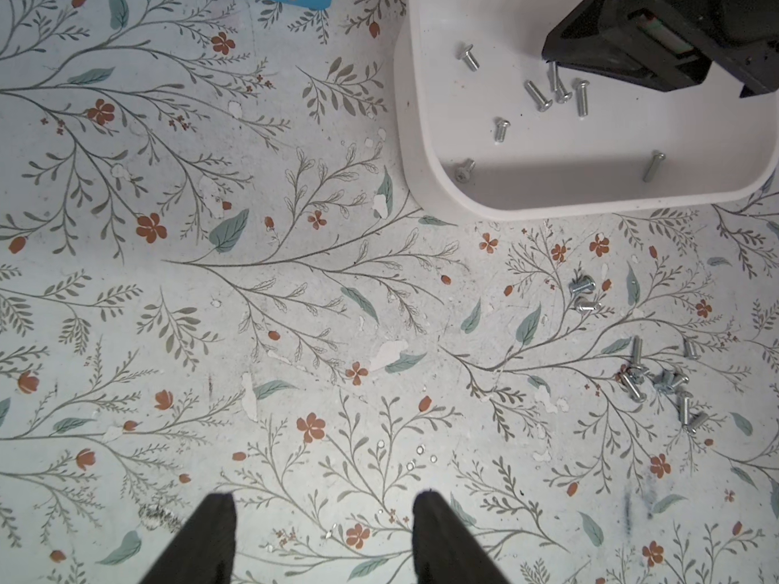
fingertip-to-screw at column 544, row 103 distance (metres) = 0.306
